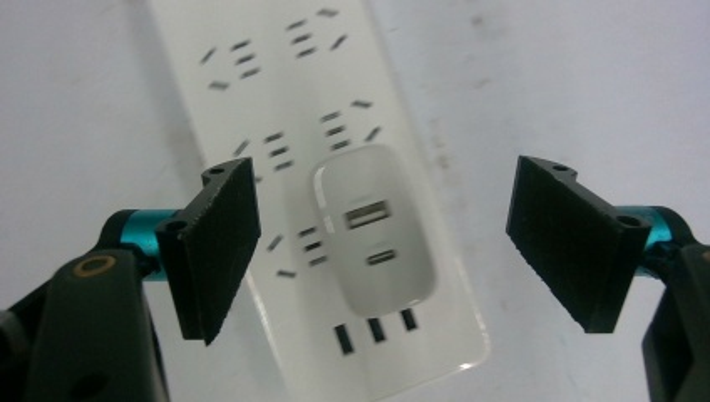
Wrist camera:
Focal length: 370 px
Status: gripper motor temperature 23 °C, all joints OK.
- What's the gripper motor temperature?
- The gripper motor temperature is 23 °C.
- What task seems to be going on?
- The gripper seems to be lining up to grasp a small white piece with two ports, or to place it on the power strip.
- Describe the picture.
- Two black gripper fingers with teal parts reach over a white power strip with several sockets and a rounded white piece with two ports, on a pale surface.
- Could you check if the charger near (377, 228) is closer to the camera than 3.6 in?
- No
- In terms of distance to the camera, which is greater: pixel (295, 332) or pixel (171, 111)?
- Pixel (171, 111) sits farther back.
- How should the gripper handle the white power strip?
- Hold it firmly by its long sides and keep the fingertips away from the socket slots.
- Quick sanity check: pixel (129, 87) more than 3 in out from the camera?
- Yes
